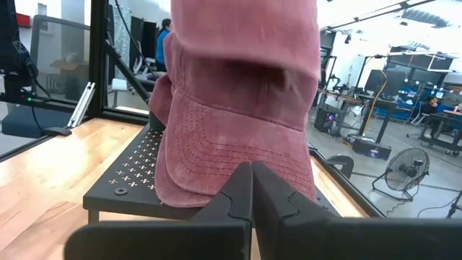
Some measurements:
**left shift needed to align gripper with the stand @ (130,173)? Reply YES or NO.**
YES

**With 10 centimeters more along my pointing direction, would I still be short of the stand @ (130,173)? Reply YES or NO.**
NO

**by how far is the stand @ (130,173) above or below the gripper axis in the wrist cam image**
5.3 centimeters down

